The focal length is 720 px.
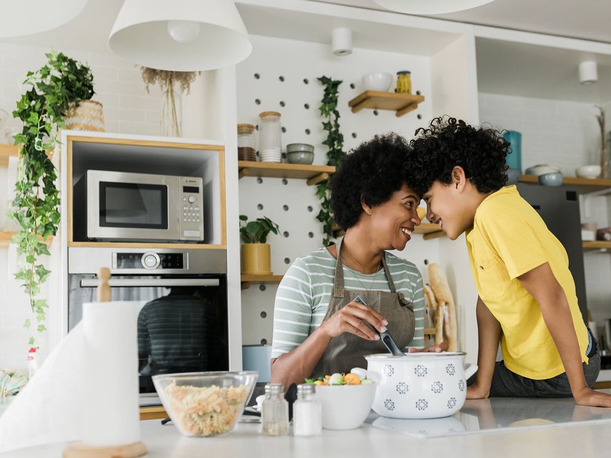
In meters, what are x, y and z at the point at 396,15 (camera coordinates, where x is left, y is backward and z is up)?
(-0.47, -3.71, 1.10)

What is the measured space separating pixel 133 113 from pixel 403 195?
7.43ft

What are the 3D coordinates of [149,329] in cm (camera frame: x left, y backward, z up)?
(65, -301, -42)

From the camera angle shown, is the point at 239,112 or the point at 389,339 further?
the point at 239,112

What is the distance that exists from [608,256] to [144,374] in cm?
353

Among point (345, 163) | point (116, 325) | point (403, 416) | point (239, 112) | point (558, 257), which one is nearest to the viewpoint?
point (116, 325)

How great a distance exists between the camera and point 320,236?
151 inches

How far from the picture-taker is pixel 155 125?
4.12 m

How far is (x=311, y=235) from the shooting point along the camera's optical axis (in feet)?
12.5

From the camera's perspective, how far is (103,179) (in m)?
3.05

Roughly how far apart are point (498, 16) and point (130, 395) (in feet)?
11.0

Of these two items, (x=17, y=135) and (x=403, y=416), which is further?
(x=17, y=135)

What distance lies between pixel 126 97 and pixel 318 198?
49.5 inches

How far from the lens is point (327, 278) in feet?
7.54

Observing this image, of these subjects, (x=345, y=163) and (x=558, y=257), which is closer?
(x=558, y=257)

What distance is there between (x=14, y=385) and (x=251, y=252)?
1.26 m

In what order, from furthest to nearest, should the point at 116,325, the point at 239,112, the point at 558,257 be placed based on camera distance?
1. the point at 239,112
2. the point at 558,257
3. the point at 116,325

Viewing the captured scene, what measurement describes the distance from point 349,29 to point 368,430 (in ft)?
9.32

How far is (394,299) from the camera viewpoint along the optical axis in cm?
235

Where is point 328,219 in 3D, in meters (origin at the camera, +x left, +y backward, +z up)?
(-0.12, -3.78, 0.05)

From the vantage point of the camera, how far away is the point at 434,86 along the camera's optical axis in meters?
4.14

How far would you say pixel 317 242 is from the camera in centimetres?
382

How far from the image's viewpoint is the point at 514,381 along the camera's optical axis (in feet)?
6.36
